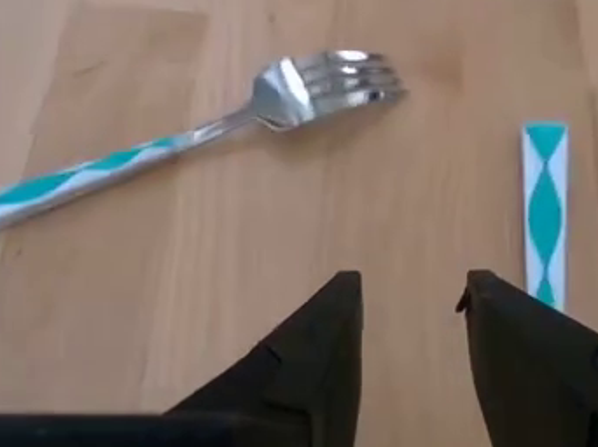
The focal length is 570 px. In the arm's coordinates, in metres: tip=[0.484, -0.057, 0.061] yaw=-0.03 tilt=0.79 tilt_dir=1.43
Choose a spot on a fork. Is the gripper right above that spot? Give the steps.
Fork: at (118, 161)
Going straight down, the gripper lands at: (380, 357)
Offset right in the image ≈ -0.082 m
Offset up in the image ≈ 0.058 m
Image right, in the arm's axes = (cos(yaw), sin(yaw)) = (cos(-0.03), sin(-0.03)) = (1.000, -0.030)
Image up, in the arm's axes = (-sin(yaw), cos(yaw)) = (0.030, 1.000)
Move = offset right · image right + offset up · image up = -0.082 · (1.000, -0.030) + 0.058 · (0.030, 1.000) = (-0.080, 0.060) m
Target = tip + move = (0.484, -0.057) + (-0.080, 0.060) = (0.404, 0.003) m
Distance to move = √((-0.080)² + 0.060²) = 0.100 m
Lined up (within 0.02 m)? 0.100 ≥ 0.02, so no
